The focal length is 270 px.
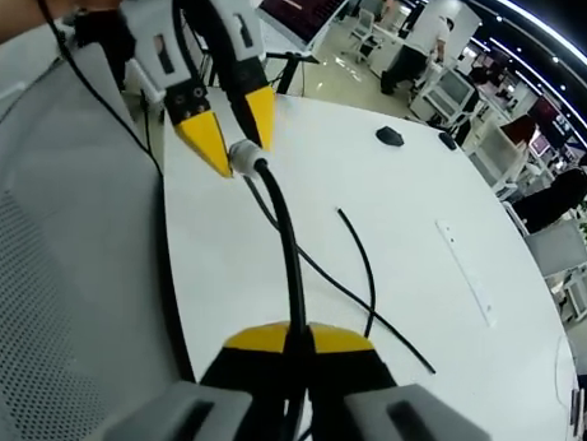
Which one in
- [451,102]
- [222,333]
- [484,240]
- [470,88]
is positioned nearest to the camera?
[222,333]

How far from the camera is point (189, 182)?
0.398m

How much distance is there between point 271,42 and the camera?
51.4 centimetres

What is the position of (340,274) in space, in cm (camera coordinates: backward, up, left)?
(-40.1, -8.3, -7.1)

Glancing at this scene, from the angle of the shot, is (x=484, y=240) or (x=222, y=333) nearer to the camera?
(x=222, y=333)

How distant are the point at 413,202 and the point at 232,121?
450 mm

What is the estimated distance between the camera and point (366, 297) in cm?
39.1

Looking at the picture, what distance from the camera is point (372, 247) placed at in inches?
18.04

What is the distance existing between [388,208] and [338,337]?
19.03 inches

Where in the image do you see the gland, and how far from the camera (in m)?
(241, 159), 0.155 m

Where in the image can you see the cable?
(285, 241)

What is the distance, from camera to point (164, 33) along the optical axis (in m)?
0.109

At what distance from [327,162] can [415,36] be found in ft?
11.751

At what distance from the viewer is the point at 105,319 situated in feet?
0.625

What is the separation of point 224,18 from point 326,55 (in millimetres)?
4074

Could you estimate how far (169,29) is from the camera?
11.0cm

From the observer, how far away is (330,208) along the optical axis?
1.564ft

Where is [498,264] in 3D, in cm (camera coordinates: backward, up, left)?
(-59.8, -13.6, -58.3)

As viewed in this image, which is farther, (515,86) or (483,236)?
(515,86)
